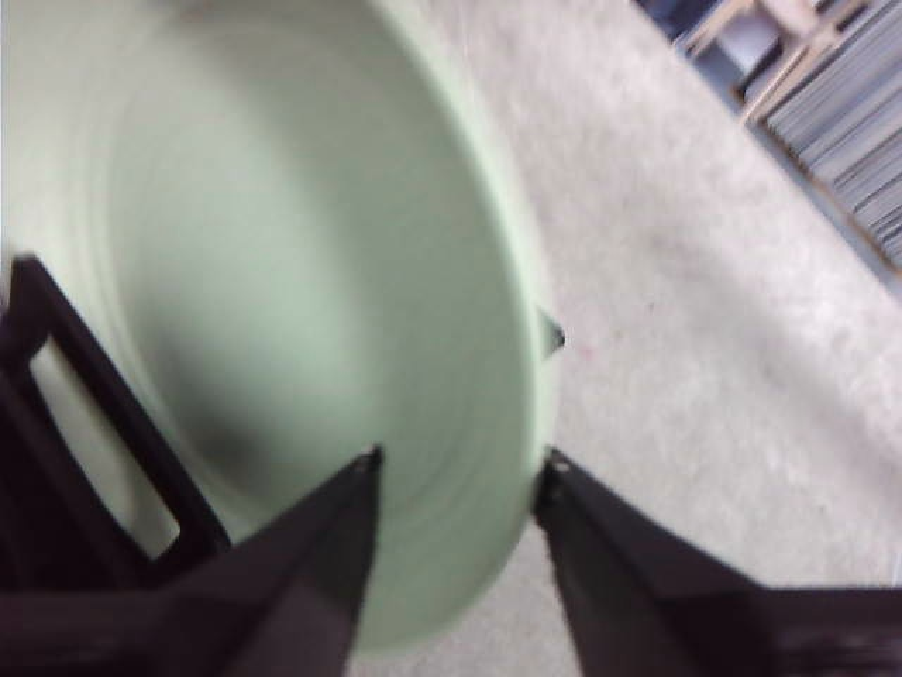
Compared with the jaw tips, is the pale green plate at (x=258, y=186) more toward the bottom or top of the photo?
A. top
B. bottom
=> A
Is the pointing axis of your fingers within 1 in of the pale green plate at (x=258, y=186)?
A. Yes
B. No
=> B
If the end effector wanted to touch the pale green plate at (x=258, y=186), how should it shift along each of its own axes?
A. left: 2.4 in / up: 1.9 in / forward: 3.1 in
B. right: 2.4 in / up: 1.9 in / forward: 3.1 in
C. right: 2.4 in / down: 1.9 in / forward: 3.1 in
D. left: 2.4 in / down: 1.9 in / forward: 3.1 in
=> A
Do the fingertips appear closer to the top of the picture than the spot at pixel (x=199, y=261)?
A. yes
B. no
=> B
